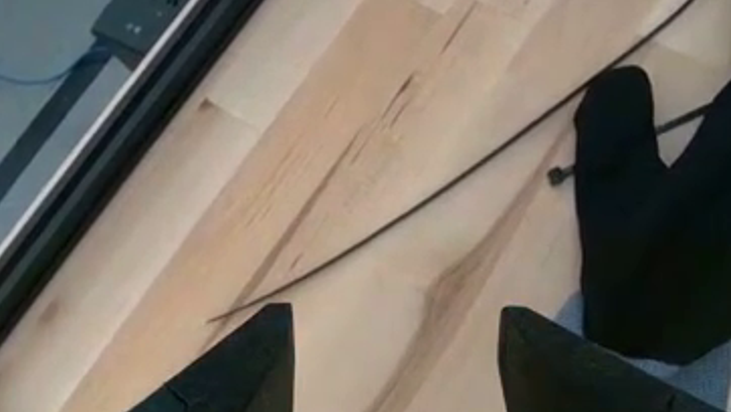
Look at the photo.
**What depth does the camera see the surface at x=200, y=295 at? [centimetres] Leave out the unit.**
32.0

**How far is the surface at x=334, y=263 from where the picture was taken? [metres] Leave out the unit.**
0.310

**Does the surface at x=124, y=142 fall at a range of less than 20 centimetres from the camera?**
No

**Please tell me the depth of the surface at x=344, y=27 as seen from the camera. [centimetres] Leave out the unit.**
35.2

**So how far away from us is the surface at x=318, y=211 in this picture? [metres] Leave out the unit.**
0.320

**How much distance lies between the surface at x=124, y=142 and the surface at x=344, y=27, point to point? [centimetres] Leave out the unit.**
13.1

